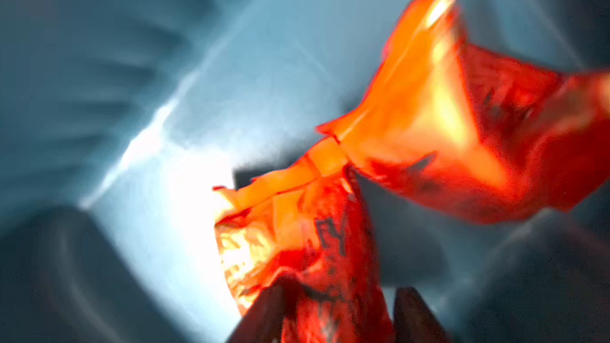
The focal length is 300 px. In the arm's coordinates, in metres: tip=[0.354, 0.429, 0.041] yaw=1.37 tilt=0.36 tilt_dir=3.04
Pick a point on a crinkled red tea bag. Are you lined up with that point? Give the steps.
Crinkled red tea bag: pixel (320, 236)
Where the gripper would land: (343, 302)
Gap right in the image ≈ -0.006 m
Gap up in the image ≈ 0.024 m
Image right, in the arm's axes = (cos(yaw), sin(yaw)) = (cos(1.37), sin(1.37)) = (0.199, 0.980)
Image up, in the arm's axes = (-sin(yaw), cos(yaw)) = (-0.980, 0.199)
Move = gap right · image right + gap up · image up = -0.006 · (0.199, 0.980) + 0.024 · (-0.980, 0.199) = (-0.025, -0.001) m
Goal = tip + move = (0.354, 0.429) + (-0.025, -0.001) = (0.329, 0.428) m
Length of the move = √((-0.025)² + (-0.001)²) = 0.025 m
Lined up (within 0.02 m)? 0.025 ≥ 0.02, so no
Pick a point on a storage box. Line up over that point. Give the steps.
Storage box: pixel (69, 58)
Where the gripper would land: (343, 302)
Gap right in the image ≈ -0.072 m
Gap up in the image ≈ 0.069 m
Image right, in the arm's axes = (cos(yaw), sin(yaw)) = (cos(1.37), sin(1.37)) = (0.199, 0.980)
Image up, in the arm's axes = (-sin(yaw), cos(yaw)) = (-0.980, 0.199)
Move = gap right · image right + gap up · image up = -0.072 · (0.199, 0.980) + 0.069 · (-0.980, 0.199) = (-0.082, -0.057) m
Goal = tip + move = (0.354, 0.429) + (-0.082, -0.057) = (0.272, 0.372) m
Length of the move = √((-0.082)² + (-0.057)²) = 0.100 m
Lined up to begin with (within 0.02 m)? 0.100 ≥ 0.02, so no
